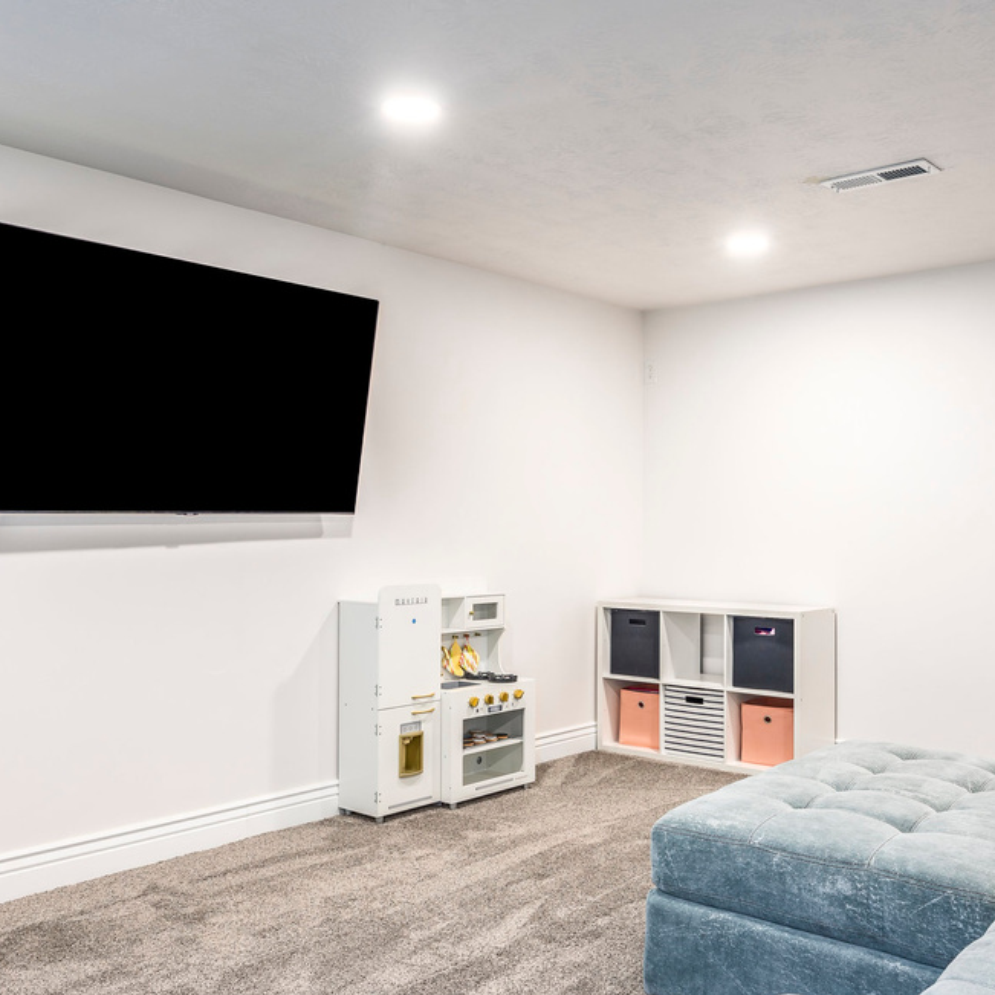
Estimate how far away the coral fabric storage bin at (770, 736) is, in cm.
531.8
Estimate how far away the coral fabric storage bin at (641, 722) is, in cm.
579.7
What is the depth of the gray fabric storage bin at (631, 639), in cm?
580.9
